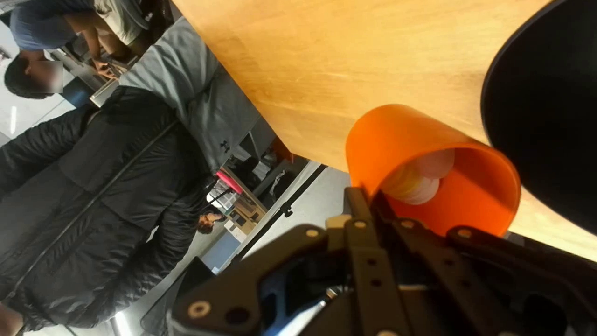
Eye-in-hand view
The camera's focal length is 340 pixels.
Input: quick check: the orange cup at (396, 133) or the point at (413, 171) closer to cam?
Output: orange cup at (396, 133)
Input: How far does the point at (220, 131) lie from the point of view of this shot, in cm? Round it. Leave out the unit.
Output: 105
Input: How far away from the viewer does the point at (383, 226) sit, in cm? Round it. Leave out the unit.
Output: 14
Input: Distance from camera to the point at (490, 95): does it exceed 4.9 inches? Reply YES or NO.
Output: YES.
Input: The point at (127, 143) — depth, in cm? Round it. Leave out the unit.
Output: 91
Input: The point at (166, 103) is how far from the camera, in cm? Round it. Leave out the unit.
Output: 98
